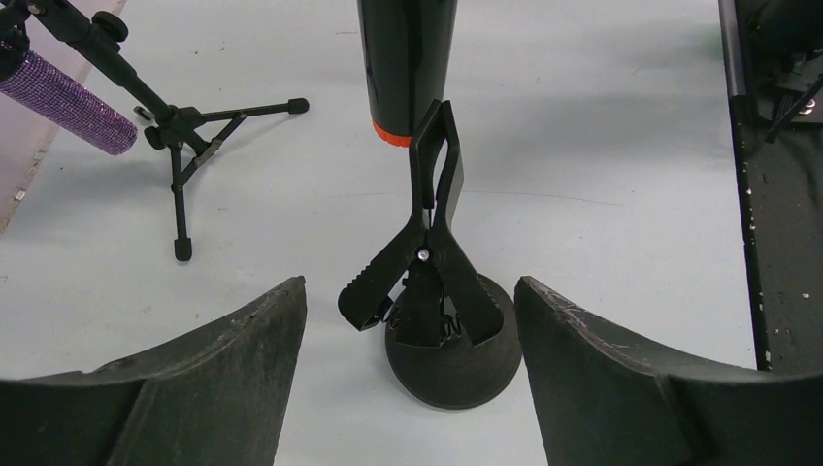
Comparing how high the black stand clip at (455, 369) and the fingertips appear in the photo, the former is lower.
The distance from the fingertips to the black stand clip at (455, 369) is 0.193 m.
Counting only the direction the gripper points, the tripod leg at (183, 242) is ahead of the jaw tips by 0.163 m.
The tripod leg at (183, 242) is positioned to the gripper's left.
